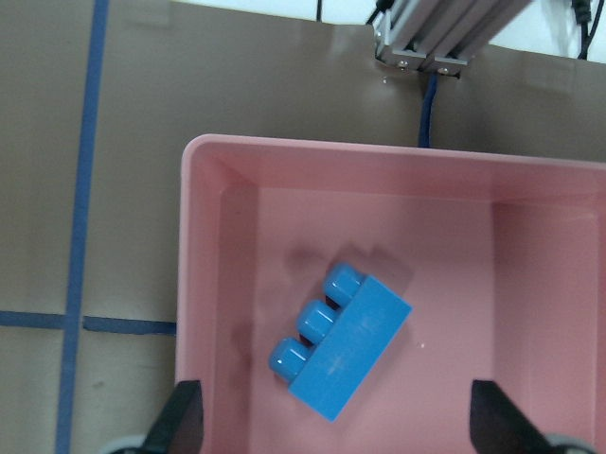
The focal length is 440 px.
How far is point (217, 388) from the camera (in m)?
0.31
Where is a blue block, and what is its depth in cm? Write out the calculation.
Location: (350, 336)
Edges: (296, 395), (379, 281)
Span in pixels = sqrt((379 - 296)^2 + (395 - 281)^2) = 141 px
Physical span ≈ 9.3 cm
Depth = focal length * physical span / span in pixels = 440 * 9.3 / 141 = 29.0 cm
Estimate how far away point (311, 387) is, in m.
0.29
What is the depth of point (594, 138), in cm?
36.2
